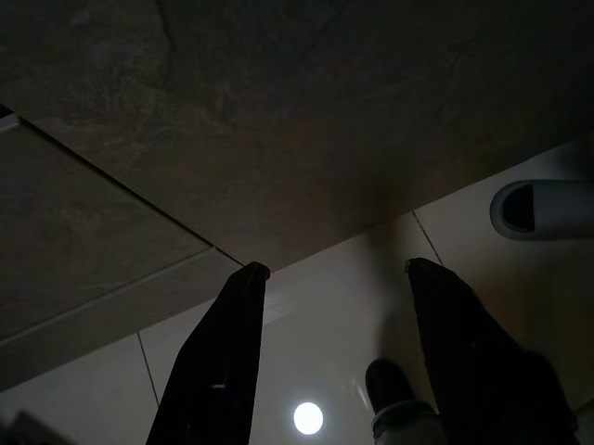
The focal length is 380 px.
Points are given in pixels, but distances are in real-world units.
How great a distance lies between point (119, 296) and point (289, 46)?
15.23 inches

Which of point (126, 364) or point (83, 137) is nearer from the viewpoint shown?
point (83, 137)

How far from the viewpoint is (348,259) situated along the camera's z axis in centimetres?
69.5

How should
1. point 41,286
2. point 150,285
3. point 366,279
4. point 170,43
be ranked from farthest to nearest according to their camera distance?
point 366,279, point 150,285, point 41,286, point 170,43

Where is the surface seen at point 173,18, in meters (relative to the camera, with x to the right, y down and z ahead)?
(-0.049, -0.079, 0.146)

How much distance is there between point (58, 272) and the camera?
319mm

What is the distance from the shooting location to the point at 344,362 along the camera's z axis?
2.146 ft

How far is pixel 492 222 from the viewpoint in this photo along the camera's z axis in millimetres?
685

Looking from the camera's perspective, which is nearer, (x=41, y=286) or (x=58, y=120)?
(x=58, y=120)

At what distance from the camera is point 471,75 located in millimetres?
294

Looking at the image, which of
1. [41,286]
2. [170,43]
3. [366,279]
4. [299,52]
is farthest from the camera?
[366,279]

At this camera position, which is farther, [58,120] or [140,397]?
[140,397]

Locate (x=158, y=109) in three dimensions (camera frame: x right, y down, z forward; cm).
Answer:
(-7.1, -5.6, 18.9)

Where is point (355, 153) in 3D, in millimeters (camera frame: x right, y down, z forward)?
(51, -60, 338)

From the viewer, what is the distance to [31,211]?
227 millimetres

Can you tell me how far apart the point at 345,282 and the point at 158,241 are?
0.412 m

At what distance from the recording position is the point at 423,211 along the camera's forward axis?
27.46 inches

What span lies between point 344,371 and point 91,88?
1.995 ft

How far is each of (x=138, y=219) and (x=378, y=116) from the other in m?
0.202

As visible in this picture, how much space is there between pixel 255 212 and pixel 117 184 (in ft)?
0.513

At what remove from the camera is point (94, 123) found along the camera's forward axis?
0.182 metres

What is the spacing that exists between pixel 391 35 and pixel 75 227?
0.794 ft

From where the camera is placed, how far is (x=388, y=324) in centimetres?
65.8
